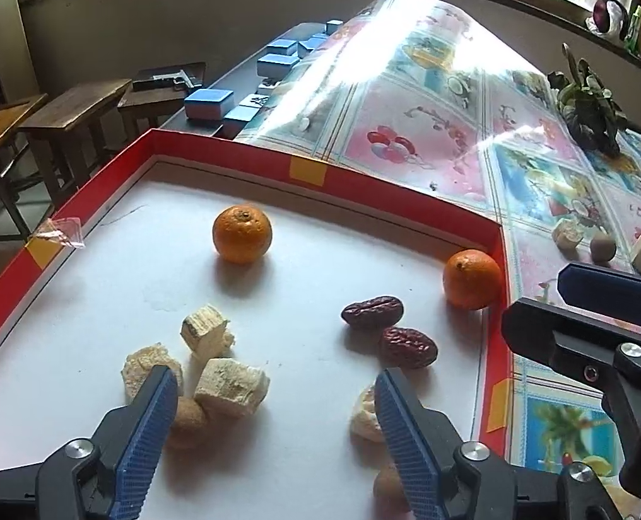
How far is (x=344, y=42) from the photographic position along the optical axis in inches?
15.90

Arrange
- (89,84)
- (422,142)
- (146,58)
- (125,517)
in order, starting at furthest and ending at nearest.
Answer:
(146,58) > (89,84) > (422,142) > (125,517)

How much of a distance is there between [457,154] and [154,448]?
35.4 cm

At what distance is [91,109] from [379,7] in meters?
0.953

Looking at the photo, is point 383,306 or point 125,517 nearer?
point 125,517

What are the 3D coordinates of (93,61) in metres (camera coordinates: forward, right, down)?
(1.326, -0.956, -0.895)

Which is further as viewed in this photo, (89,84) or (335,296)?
(89,84)

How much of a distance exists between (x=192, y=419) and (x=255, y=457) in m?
0.034

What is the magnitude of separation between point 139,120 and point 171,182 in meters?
1.016

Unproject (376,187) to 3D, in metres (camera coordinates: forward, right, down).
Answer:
(0.251, 0.038, -0.048)

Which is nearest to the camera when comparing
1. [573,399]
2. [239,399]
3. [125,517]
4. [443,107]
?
[125,517]

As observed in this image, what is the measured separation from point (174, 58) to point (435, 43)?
125.5cm

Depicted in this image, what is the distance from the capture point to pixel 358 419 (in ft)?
0.507

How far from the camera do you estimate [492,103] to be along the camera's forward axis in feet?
1.391

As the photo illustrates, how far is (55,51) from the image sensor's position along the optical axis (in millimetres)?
1275

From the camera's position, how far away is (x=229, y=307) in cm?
19.8

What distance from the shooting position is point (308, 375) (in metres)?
0.178

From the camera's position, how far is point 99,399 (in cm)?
15.3

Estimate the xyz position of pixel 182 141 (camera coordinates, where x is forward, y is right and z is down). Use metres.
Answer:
(0.265, -0.100, -0.089)

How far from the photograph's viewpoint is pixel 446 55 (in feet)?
1.402

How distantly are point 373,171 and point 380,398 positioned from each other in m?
0.231

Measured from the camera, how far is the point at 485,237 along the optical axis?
24.6cm

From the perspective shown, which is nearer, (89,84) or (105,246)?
(105,246)
